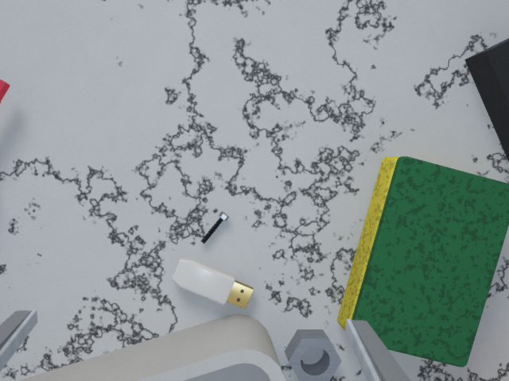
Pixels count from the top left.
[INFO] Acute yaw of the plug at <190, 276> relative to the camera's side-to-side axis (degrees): 23
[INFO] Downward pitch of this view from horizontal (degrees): 83
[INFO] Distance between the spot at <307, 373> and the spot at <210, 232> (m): 0.094
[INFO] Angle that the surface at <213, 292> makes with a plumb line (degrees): 90
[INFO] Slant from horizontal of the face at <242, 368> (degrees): 0
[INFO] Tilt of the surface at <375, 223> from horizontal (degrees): 89
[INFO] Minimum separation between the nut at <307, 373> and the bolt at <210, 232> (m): 0.074
